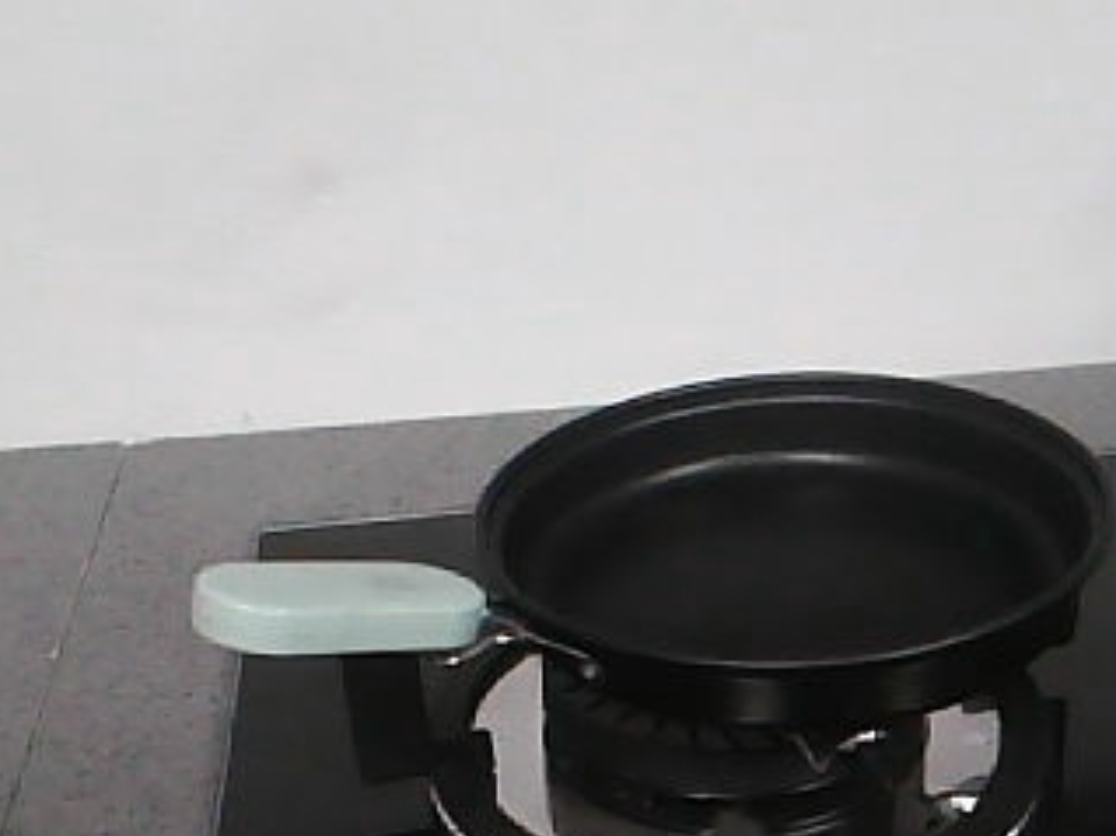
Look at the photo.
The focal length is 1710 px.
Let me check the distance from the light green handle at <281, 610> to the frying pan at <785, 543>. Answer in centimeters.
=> Approximately 18 cm.
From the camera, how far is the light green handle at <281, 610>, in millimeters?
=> Roughly 356 mm.
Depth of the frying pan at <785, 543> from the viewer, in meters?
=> Roughly 0.49 m from the viewpoint.
